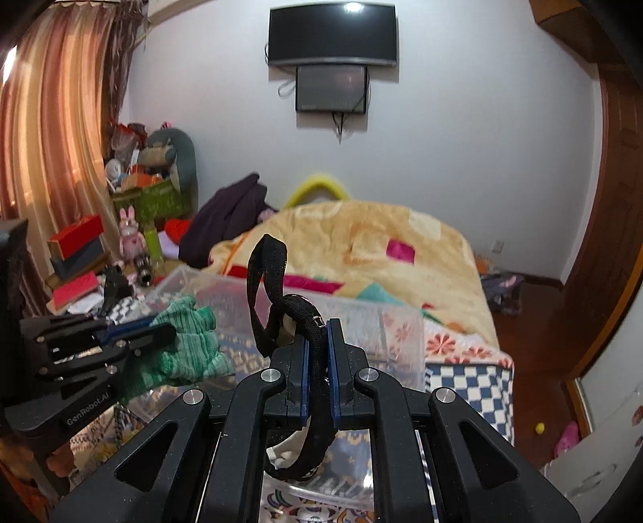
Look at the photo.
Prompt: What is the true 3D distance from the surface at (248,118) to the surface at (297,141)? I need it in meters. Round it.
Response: 0.36 meters.

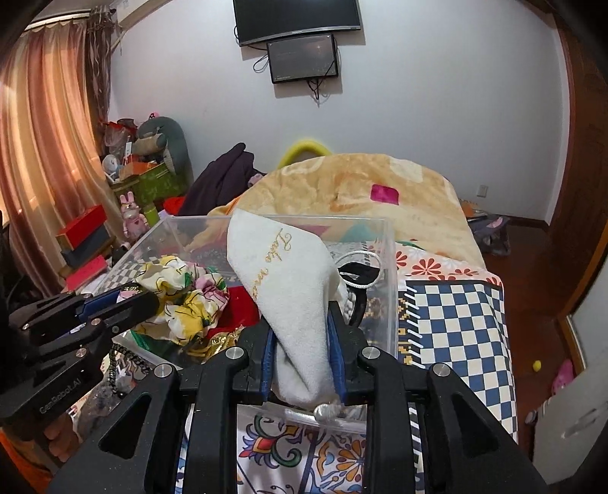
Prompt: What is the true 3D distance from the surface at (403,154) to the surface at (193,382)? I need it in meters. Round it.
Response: 1.56 meters.

